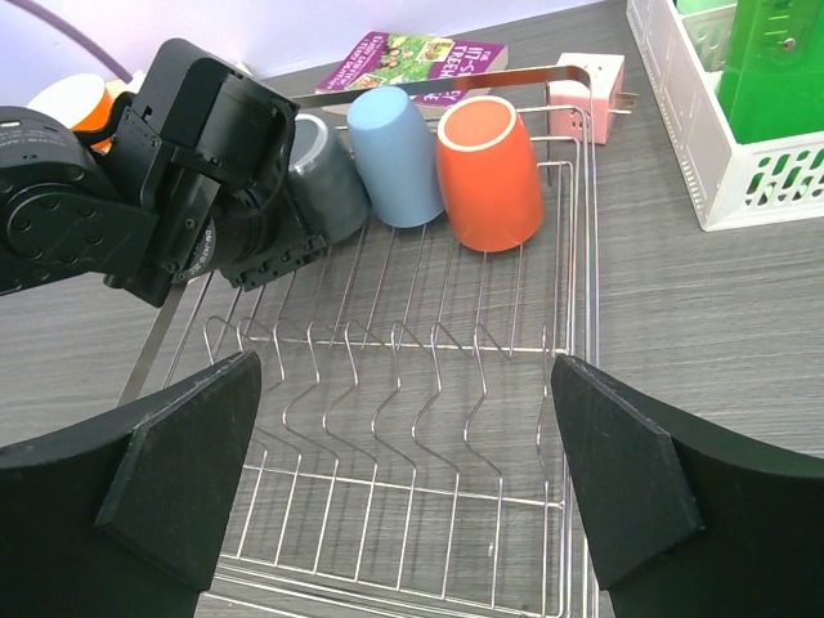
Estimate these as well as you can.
1. Using column numbers that increase to the right, is the column of the mug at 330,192 the smaller number compared with the orange cup at 487,164?
Yes.
2. If the wrist camera were aimed at the mug, which way should it pan to aim at the orange cup at 487,164, left or right?
Right.
